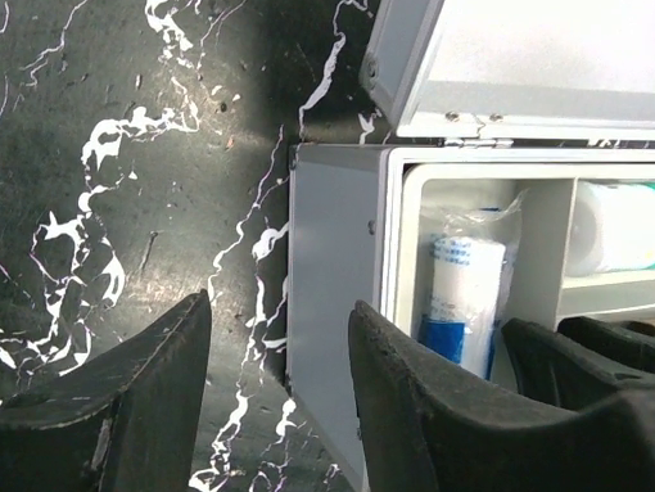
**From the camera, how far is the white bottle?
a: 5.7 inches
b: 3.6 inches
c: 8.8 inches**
c

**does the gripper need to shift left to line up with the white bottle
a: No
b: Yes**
a

